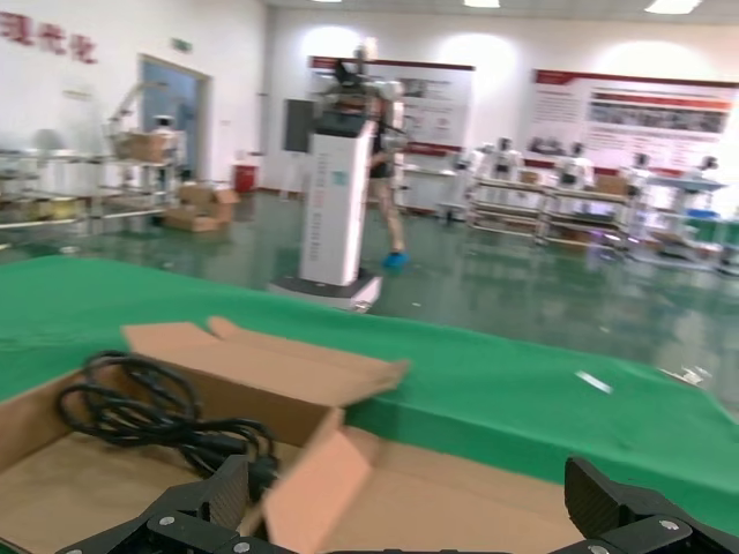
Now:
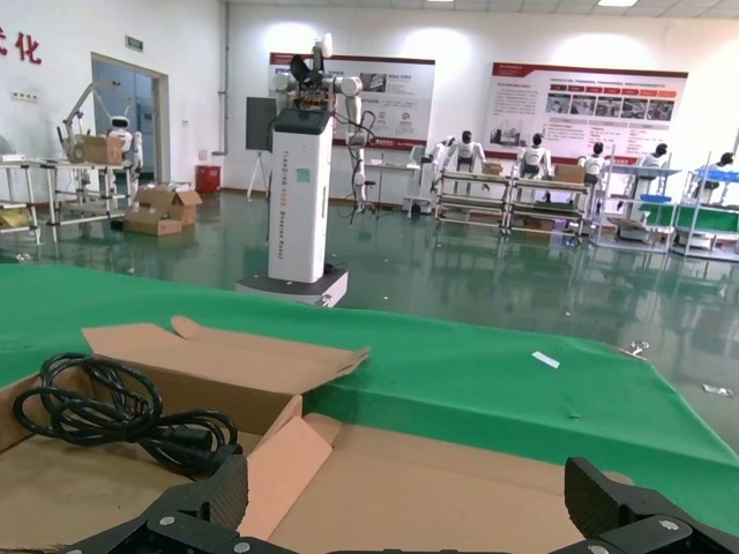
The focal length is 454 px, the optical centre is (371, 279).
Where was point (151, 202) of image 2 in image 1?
[190, 199]
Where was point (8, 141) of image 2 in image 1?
[59, 136]
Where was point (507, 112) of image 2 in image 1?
[547, 120]
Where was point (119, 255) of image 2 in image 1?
[157, 250]
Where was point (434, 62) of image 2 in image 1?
[474, 69]
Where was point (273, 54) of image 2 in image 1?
[313, 58]
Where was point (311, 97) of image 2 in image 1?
[349, 100]
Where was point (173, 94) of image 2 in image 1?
[216, 94]
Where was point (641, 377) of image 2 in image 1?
[699, 408]
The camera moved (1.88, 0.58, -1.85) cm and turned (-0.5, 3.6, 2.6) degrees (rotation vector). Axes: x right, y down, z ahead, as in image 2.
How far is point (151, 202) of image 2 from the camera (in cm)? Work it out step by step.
Match in image 1: (190, 199)
Lens distortion: small
With the camera's turn undone = (190, 199) rotated by (0.5, -3.6, -2.6) degrees = (152, 202)
Parallax in x = 152 − 151 = 1 px, too small to triangulate
Depth ≈ 496.2 cm
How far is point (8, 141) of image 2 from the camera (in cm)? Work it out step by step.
Match in image 1: (59, 136)
Lens distortion: small
With the camera's turn undone = (59, 136) rotated by (0.5, -3.6, -2.6) degrees = (7, 140)
Parallax in x = 7 − 8 = -1 px, too small to triangulate
Depth ≈ 445.4 cm
